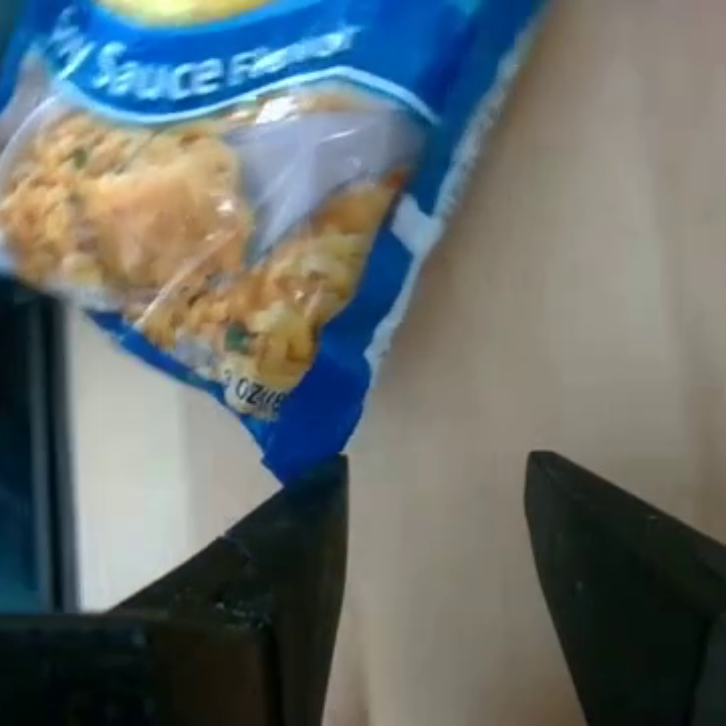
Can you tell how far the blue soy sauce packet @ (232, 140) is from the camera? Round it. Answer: 11 centimetres
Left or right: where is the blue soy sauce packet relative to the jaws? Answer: left
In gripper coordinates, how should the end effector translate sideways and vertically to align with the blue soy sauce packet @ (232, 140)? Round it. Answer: 3 centimetres to the left and 5 centimetres up
